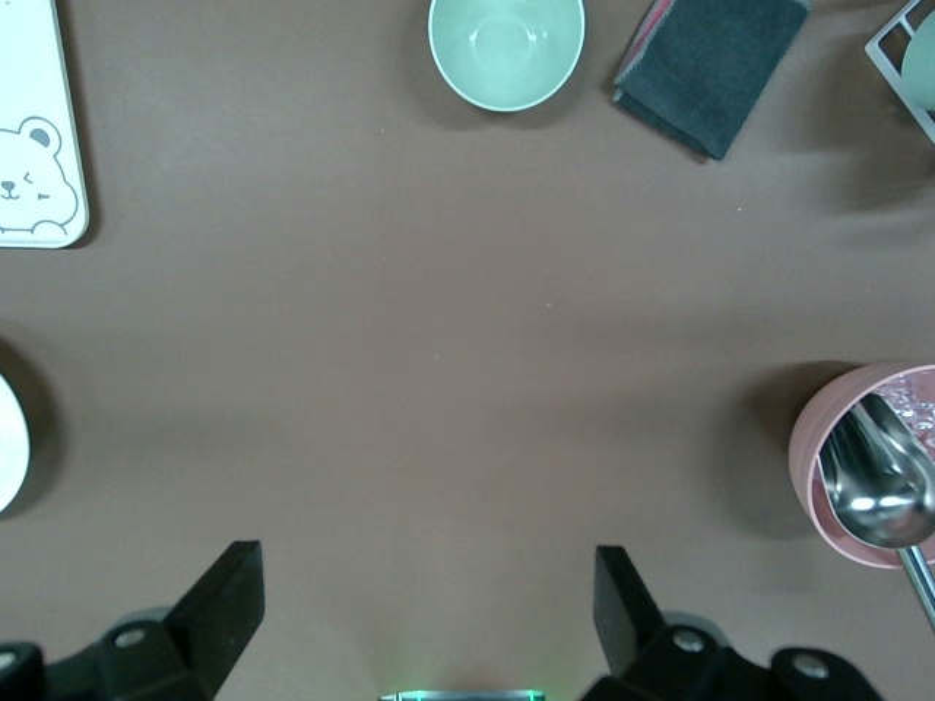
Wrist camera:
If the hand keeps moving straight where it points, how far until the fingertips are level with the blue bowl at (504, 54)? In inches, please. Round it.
14 in forward.
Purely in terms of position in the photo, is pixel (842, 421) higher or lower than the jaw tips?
Pixel (842, 421) is higher in the photo.
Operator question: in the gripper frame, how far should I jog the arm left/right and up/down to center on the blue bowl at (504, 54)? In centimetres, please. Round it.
Move the gripper 4 cm right and 28 cm up.
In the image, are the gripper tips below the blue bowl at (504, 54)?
Yes.
